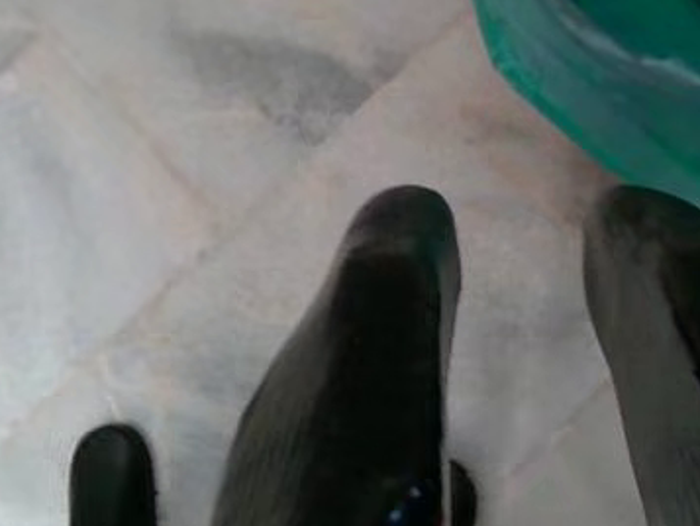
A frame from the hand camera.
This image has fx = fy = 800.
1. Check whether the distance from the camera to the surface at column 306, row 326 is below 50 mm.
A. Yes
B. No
B
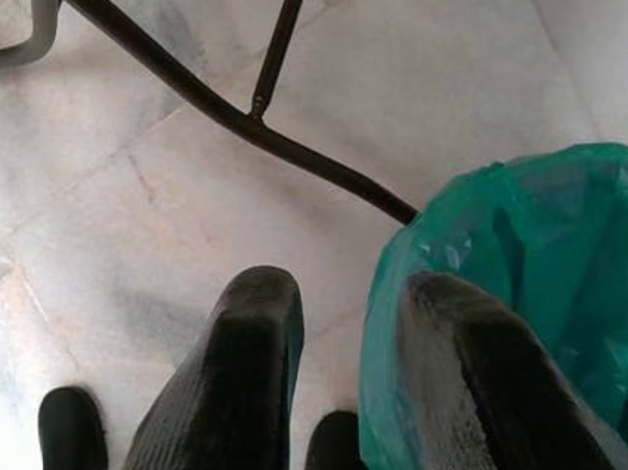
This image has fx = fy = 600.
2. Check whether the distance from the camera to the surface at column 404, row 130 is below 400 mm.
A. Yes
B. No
B
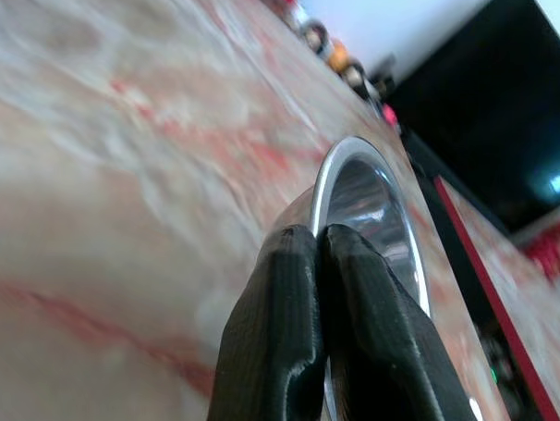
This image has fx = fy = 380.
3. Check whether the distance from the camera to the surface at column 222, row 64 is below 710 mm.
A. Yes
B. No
A
